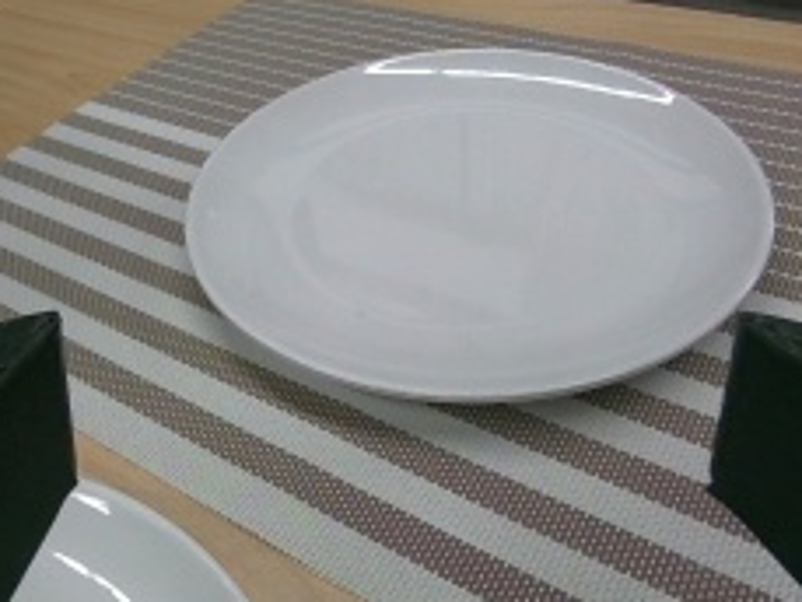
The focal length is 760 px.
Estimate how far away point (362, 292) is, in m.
0.258
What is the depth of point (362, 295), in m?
0.257
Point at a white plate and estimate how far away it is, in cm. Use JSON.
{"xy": [481, 215], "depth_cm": 28.1}
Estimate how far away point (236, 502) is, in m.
0.209
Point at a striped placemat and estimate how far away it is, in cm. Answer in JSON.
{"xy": [523, 523], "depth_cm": 19.5}
